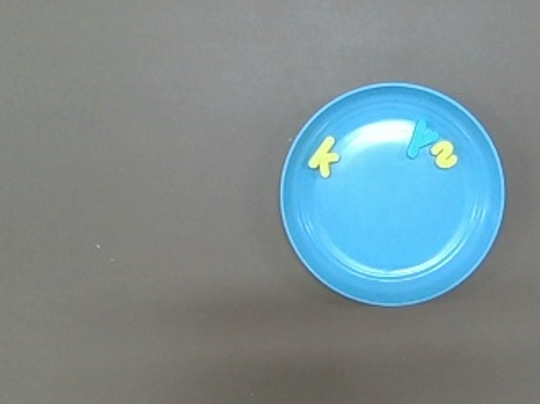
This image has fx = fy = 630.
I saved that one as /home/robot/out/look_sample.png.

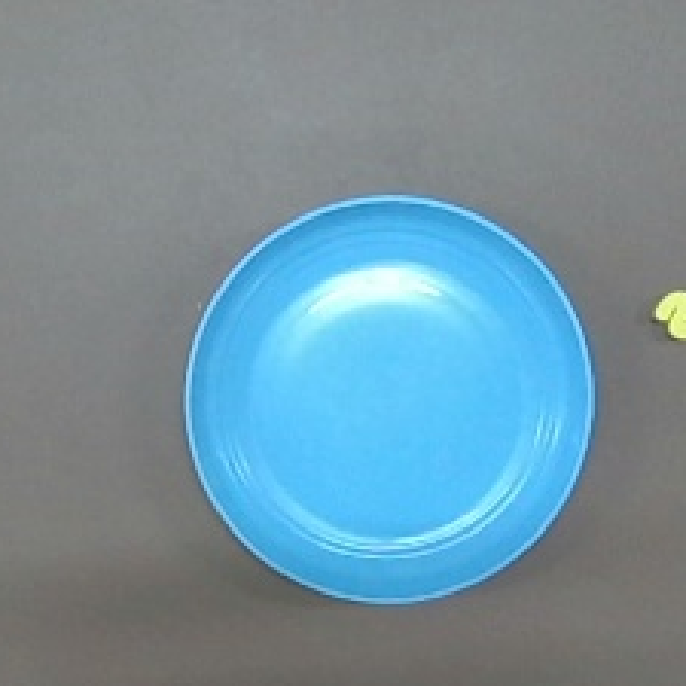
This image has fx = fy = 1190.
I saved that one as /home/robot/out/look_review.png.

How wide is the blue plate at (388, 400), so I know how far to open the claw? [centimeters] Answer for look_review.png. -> approximately 19.7 cm
